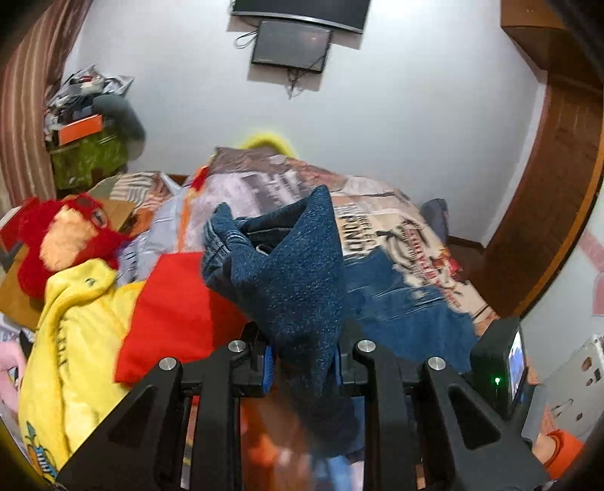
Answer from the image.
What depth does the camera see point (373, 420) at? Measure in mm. 48
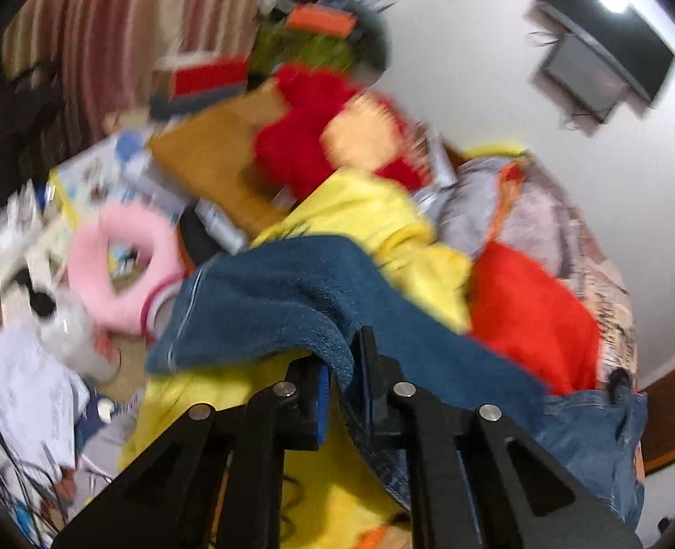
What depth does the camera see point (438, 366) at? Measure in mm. 190
